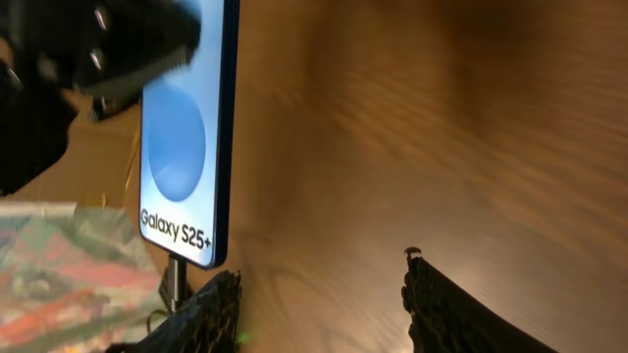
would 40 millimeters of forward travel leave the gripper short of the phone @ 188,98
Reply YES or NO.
YES
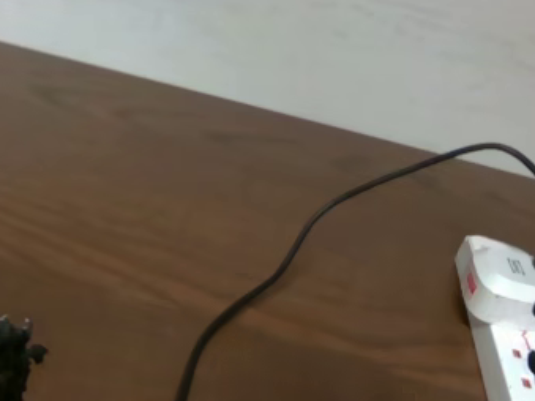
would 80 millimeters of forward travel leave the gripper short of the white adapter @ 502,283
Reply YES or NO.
YES
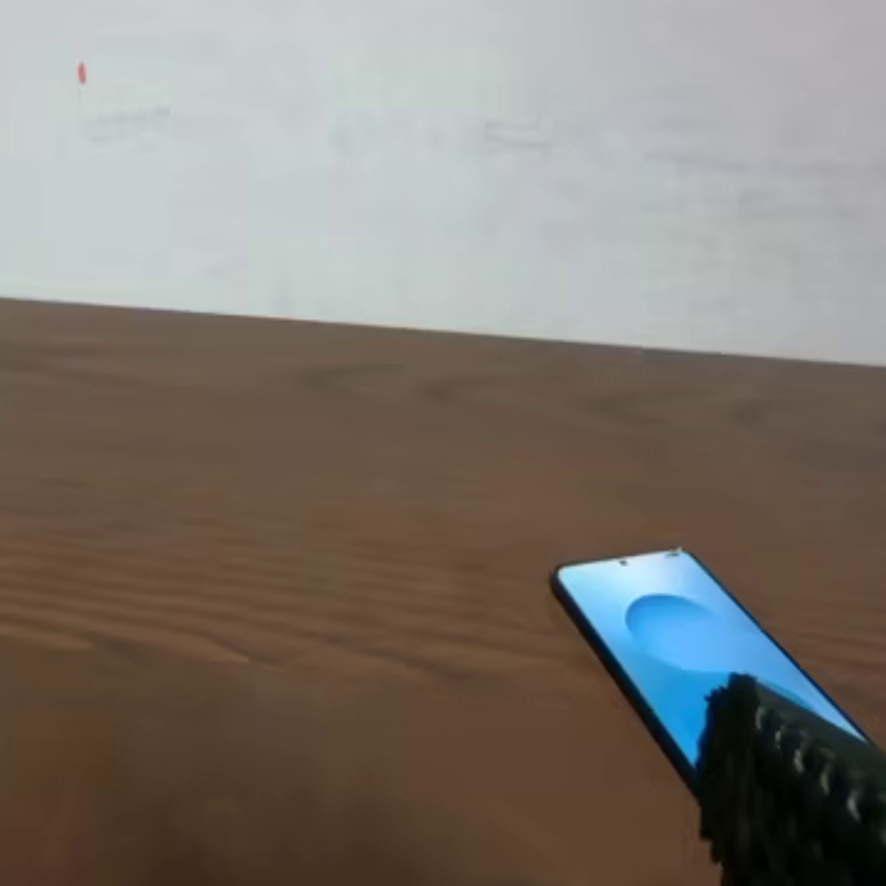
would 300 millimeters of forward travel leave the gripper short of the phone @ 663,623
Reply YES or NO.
NO
